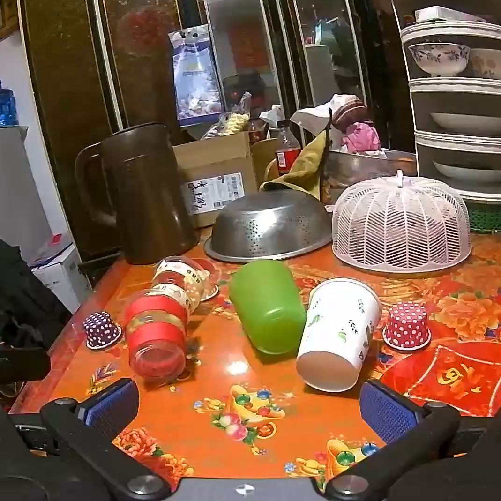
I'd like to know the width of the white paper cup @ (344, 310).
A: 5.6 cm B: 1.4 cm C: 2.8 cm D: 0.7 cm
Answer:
A
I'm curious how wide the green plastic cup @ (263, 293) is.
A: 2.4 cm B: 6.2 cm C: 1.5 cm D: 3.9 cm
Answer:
B
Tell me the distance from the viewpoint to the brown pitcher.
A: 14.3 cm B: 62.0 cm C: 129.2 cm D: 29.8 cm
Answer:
B
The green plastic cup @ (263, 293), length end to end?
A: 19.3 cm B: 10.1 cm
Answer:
B
